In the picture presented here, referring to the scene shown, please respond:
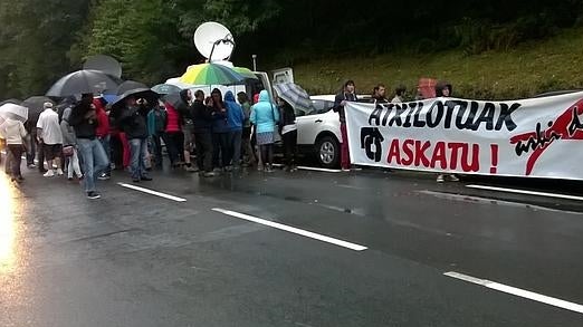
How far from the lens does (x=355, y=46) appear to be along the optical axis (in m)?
24.8

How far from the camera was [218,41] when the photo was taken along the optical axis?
1961 cm

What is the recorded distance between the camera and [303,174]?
13.0 meters

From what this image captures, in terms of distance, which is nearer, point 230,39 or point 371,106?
point 371,106

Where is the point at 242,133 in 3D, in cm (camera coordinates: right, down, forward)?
(-112, -70, 1512)

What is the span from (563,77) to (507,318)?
1204cm

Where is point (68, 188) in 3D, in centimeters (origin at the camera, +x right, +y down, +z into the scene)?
(-448, 49, 1331)

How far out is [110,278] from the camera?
6.21 metres

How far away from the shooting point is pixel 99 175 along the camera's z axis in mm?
14490

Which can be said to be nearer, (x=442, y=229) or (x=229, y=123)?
(x=442, y=229)

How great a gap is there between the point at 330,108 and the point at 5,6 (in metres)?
42.5

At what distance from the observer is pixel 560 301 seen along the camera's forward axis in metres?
4.86

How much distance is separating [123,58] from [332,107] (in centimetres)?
1853

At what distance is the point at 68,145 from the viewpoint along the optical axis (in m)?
14.6

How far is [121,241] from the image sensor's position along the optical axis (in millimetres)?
7773

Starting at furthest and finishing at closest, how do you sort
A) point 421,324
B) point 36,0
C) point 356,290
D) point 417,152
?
1. point 36,0
2. point 417,152
3. point 356,290
4. point 421,324

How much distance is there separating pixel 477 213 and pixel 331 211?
6.23 ft

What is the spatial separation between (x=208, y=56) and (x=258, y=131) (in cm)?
697

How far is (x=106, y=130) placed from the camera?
13678 millimetres

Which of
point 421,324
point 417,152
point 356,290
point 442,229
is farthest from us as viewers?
point 417,152

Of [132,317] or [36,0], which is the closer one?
[132,317]

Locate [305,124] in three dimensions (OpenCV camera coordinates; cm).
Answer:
(31, -87, 1459)

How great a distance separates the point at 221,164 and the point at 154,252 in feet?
23.9
